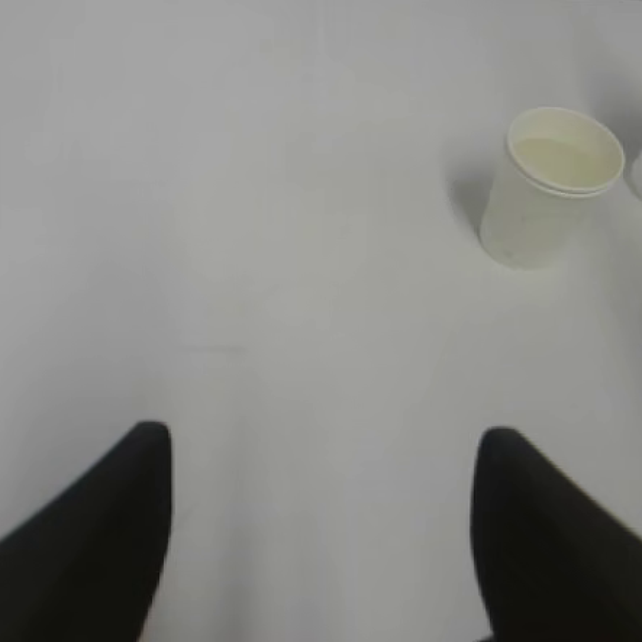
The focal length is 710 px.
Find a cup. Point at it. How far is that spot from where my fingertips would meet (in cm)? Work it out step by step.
Where the fingertips would meet: at (330, 458), depth ≈ 12.0 cm
Cup: at (560, 160), depth ≈ 41.3 cm
Ahead = object depth - fingertip depth = 41.3 - 12.0 = 29.3 cm
Right of the fingertips ≈ 13.8 cm
Down from the fingertips ≈ -9.5 cm
Straight-line distance = √(ahead² + right² + down²) = √(29.3² + 13.8² + (-9.5)²) = 33.8 cm
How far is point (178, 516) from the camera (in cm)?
33.9
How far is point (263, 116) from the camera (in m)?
0.537
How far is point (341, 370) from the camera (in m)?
0.401
